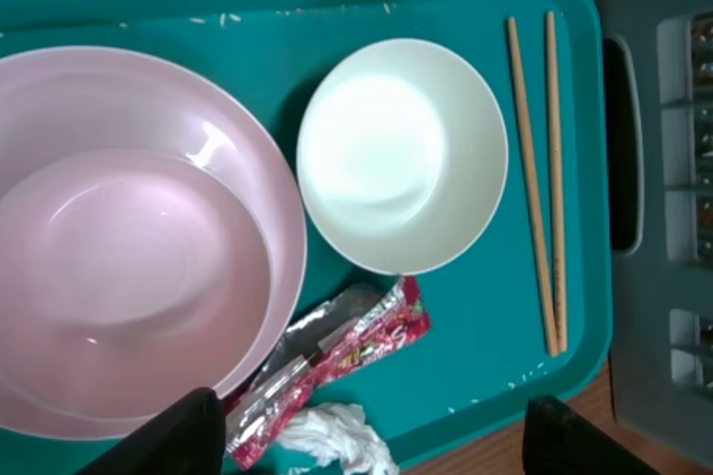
Query: In which direction, right or left, would the stick at pixel (511,22) travel across the frame if it were taken away from the middle?
Options: left | right
Result: right
Query: Suppose a toy car drives from the stick at pixel (511,22) straight to the photo's right side. Does it have to cross the middle of the photo?
Options: yes | no
Result: no
